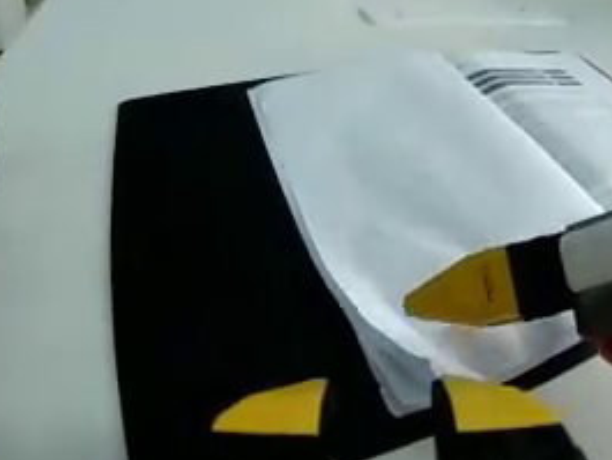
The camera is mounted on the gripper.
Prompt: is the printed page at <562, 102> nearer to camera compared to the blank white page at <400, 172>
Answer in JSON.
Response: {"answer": false}

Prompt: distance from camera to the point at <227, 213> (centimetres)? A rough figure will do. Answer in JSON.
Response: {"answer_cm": 29}

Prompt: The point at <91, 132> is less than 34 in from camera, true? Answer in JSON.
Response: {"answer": true}

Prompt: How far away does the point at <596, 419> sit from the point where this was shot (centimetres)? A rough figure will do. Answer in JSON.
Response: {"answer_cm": 19}

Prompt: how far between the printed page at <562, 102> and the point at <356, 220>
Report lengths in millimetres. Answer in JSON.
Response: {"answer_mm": 235}

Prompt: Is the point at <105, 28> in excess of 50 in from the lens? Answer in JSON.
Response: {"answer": false}

